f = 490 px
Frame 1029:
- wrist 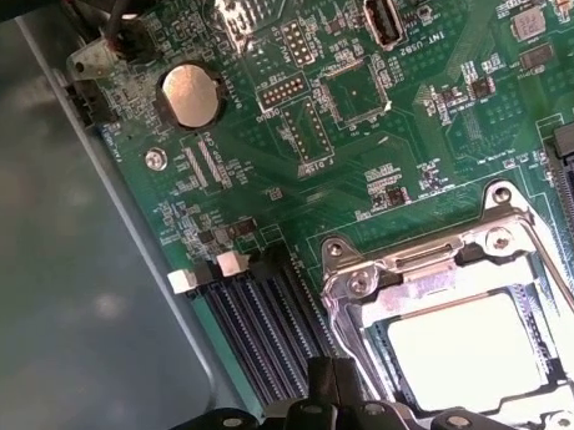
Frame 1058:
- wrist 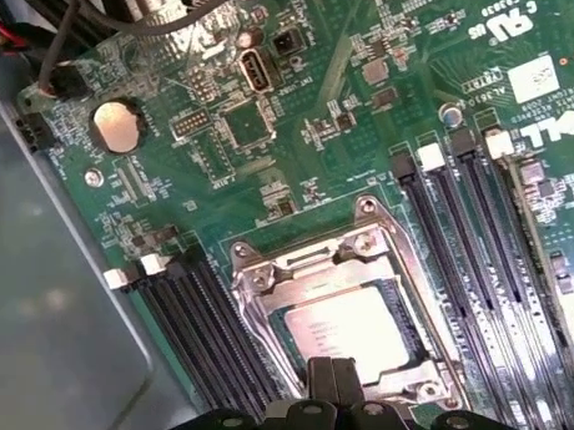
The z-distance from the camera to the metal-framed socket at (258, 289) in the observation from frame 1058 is 20 cm.
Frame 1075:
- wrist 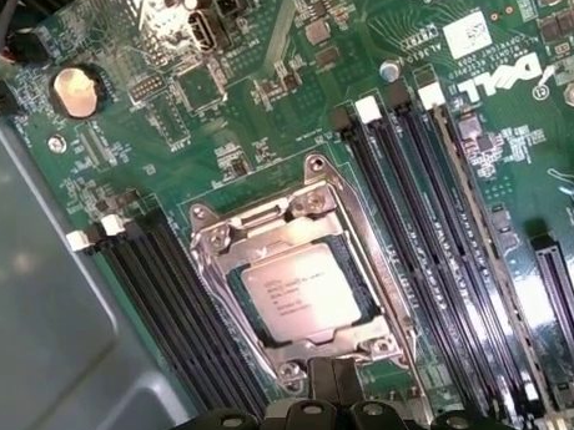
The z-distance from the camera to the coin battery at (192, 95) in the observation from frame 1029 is 16 cm.
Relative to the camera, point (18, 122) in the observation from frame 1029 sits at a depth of 15 cm.
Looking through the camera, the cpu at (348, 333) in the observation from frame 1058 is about 20 cm away.
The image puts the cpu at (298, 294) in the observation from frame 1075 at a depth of 21 cm.
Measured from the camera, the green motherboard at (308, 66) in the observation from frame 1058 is 17 cm away.
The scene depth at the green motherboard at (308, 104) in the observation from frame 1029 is 16 cm.
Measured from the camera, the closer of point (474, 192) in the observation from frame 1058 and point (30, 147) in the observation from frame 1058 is point (474, 192) in the observation from frame 1058.
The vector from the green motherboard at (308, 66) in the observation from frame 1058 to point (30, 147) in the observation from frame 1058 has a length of 12 cm.
